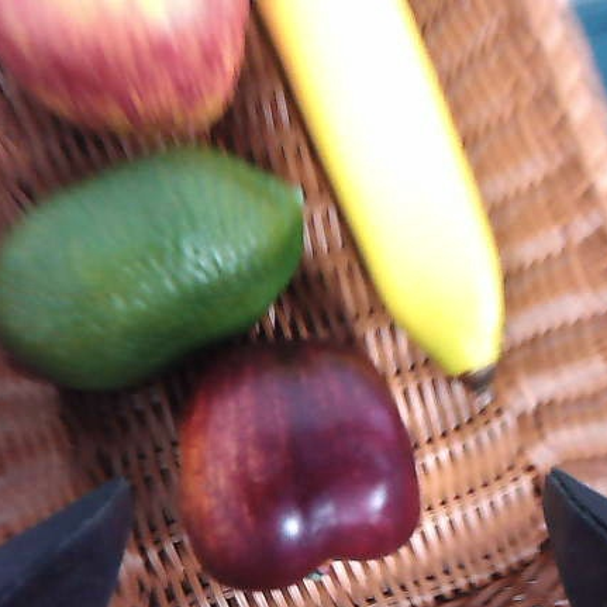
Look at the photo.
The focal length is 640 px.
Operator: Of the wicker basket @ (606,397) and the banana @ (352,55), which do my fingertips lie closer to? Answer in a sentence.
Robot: The wicker basket is the nearer one.
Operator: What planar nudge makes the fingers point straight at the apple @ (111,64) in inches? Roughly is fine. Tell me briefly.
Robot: 2in left and 3in up.
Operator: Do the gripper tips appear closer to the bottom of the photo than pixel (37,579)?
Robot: No.
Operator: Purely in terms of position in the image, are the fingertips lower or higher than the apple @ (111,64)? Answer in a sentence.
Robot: In the image, the fingertips appear lower than the apple @ (111,64).
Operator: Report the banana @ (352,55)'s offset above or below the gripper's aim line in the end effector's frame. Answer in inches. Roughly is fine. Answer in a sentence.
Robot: Go 3in up.
